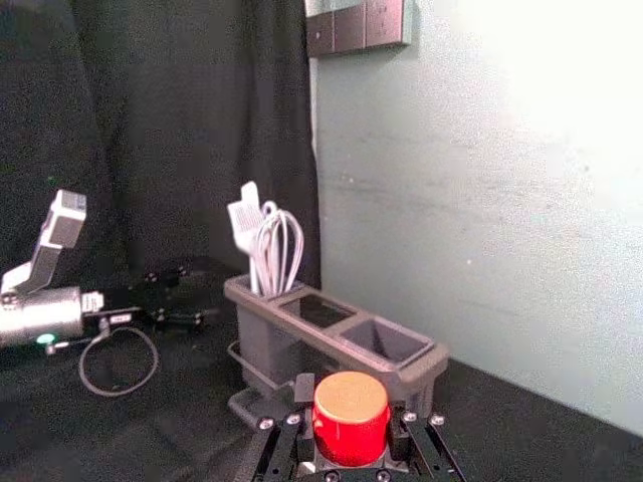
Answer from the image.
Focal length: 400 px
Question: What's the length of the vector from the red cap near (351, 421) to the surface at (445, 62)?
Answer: 79.4cm

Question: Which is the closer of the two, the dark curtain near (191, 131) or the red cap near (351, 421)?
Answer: the red cap

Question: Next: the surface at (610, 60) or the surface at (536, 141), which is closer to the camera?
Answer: the surface at (610, 60)

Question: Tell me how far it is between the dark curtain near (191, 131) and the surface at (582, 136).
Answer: 76.4cm

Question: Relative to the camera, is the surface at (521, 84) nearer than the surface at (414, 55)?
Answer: yes

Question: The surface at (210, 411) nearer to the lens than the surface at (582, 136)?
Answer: yes

